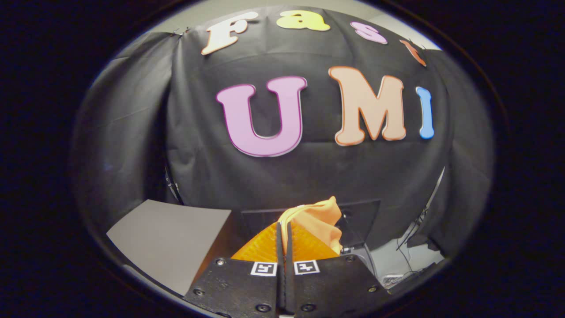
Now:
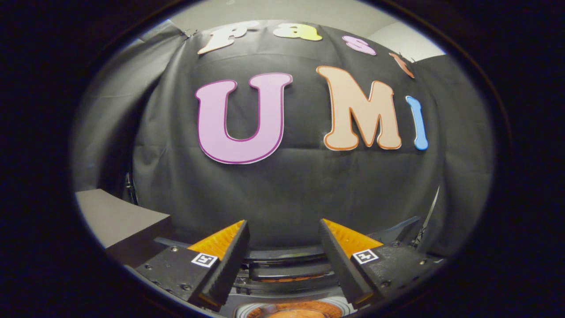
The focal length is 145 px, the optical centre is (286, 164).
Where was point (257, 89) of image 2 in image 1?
[275, 93]
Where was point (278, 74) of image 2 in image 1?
[293, 77]
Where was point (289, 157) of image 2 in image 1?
[308, 149]
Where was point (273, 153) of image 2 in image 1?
[296, 147]
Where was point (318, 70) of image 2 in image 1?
[329, 71]
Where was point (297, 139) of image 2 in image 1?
[314, 134]
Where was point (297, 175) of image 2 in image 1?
[314, 160]
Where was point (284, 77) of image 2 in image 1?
[299, 81]
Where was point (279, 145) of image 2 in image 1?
[300, 141]
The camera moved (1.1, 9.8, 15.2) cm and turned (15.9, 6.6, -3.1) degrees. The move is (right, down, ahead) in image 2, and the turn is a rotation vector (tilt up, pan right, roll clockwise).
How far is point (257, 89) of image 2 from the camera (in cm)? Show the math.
In image 1: (275, 93)
Lens distortion: too large to triangulate
Depth by eye ≈ 33.9 cm
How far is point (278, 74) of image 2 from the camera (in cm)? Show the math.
In image 1: (293, 77)
Lens distortion: too large to triangulate
Depth by eye ≈ 33.4 cm
